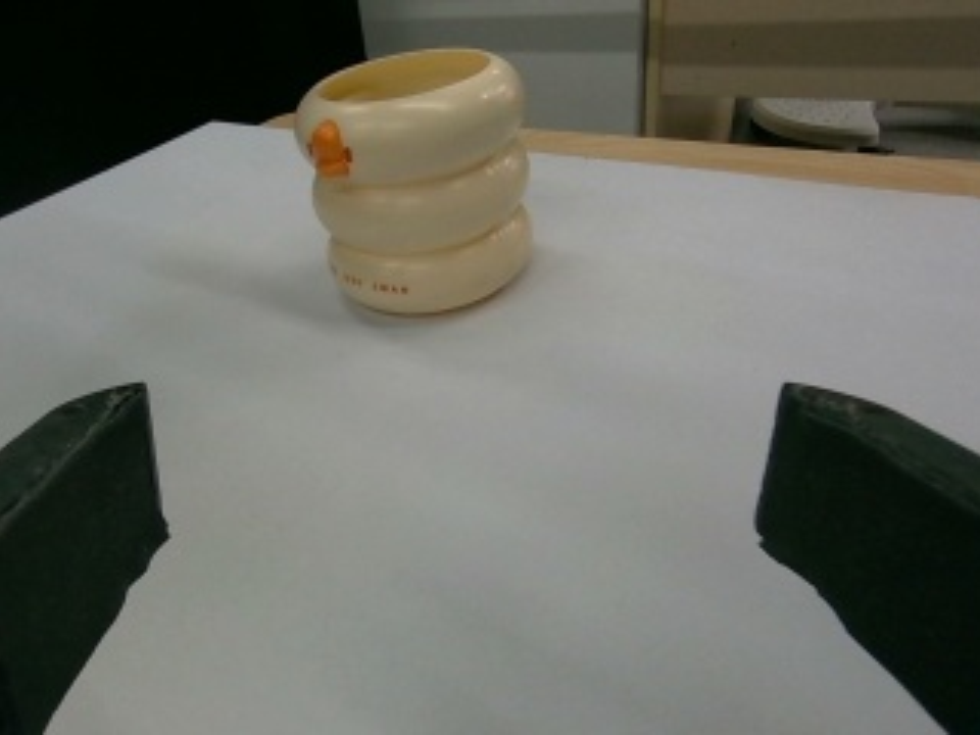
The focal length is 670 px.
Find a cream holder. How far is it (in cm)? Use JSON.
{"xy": [408, 117], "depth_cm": 25.8}
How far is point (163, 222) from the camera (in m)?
0.472
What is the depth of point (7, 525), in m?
0.062
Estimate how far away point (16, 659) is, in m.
0.063
